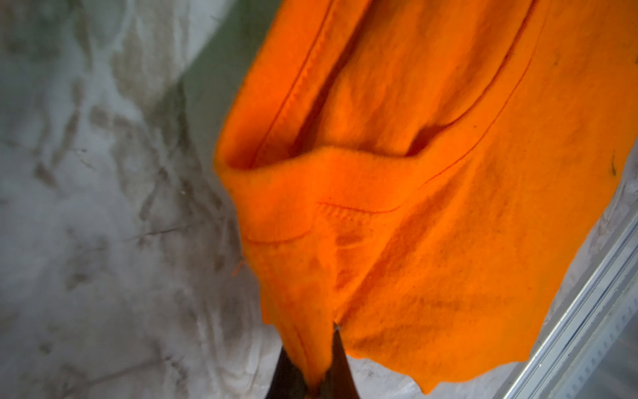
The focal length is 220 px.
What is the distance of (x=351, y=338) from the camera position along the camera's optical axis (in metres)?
0.11

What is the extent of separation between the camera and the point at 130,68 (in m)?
0.07

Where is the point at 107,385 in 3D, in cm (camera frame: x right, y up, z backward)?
(-7.9, -6.4, -8.4)

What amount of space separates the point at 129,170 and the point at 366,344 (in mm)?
118

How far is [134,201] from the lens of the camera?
0.07m

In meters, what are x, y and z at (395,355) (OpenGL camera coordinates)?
(0.041, -0.072, -0.114)

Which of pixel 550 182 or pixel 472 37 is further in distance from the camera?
pixel 550 182

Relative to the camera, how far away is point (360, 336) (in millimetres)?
106

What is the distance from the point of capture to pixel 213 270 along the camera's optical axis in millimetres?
88

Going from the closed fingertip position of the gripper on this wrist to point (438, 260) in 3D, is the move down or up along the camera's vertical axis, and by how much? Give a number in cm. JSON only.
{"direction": "up", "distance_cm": 2.6}

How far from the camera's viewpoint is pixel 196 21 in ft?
0.23

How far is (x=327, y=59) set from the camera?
73mm

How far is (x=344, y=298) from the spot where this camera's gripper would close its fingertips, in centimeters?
1.8

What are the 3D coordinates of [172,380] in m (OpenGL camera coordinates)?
(-0.059, -0.068, -0.092)

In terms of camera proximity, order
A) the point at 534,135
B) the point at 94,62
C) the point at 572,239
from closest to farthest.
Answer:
1. the point at 94,62
2. the point at 534,135
3. the point at 572,239

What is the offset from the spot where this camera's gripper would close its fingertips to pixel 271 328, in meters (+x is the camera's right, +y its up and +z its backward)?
(-0.020, -0.003, -0.008)

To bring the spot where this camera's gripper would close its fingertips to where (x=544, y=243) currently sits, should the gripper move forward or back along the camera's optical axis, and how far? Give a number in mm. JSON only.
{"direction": "forward", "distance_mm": 37}

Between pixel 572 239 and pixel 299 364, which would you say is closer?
pixel 299 364

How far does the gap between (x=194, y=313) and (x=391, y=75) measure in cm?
11.0

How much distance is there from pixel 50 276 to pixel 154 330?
0.119 feet

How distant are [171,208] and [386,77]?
0.280ft

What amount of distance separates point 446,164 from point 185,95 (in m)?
0.10

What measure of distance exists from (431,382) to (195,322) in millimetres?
140

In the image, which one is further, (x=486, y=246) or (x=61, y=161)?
(x=486, y=246)

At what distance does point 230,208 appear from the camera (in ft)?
0.28

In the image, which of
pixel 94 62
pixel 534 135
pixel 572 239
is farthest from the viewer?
pixel 572 239

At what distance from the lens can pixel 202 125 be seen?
76 millimetres
